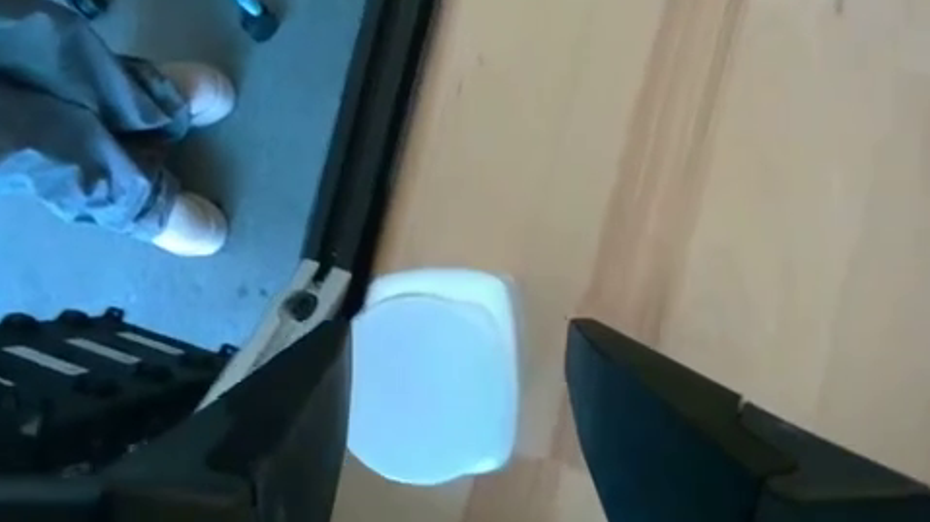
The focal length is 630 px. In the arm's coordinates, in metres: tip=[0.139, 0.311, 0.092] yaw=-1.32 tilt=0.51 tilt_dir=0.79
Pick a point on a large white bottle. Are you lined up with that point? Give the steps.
Large white bottle: at (437, 369)
Going straight down, the gripper lands at: (480, 334)
Error right in the image ≈ -0.008 m
Error up in the image ≈ -0.006 m
Image right, in the arm's axes = (cos(yaw), sin(yaw)) = (cos(-1.32), sin(-1.32)) = (0.248, -0.969)
Image up, in the arm's axes = (-sin(yaw), cos(yaw)) = (0.969, 0.248)
Move = error right × image right + error up × image up = -0.008 × (0.248, -0.969) + (-0.006) × (0.969, 0.248) = (-0.008, 0.006) m
New position = tip + move = (0.139, 0.311) + (-0.008, 0.006) = (0.131, 0.317) m
Length of the move = √((-0.008)² + 0.006²) = 0.010 m
Lined up (within 0.02 m)? 0.010 < 0.02, so yes
